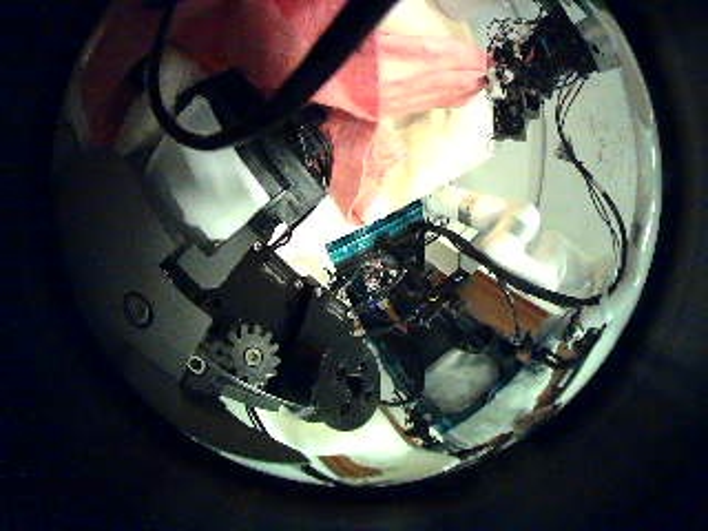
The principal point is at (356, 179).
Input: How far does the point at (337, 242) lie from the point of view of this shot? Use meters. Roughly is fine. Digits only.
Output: 0.42
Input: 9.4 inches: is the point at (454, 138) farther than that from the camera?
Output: yes
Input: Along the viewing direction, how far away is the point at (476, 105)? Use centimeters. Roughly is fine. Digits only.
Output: 49
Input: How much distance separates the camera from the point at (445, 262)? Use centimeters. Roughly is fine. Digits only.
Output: 113
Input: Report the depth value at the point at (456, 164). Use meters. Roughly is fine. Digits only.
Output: 0.49
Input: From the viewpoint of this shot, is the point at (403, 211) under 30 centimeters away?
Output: no
